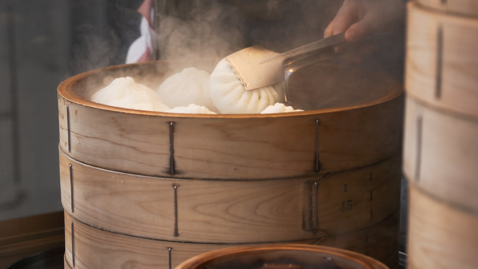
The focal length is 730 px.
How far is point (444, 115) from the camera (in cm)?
58.7
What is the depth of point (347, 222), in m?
0.94
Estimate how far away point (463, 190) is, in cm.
58.1
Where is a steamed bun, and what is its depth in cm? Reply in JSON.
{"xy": [129, 95], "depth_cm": 104.9}
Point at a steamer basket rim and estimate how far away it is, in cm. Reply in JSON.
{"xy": [81, 101], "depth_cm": 94.9}
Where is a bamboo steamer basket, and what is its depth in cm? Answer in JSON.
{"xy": [234, 138], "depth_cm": 87.5}
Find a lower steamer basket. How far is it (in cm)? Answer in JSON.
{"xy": [229, 205], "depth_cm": 89.2}
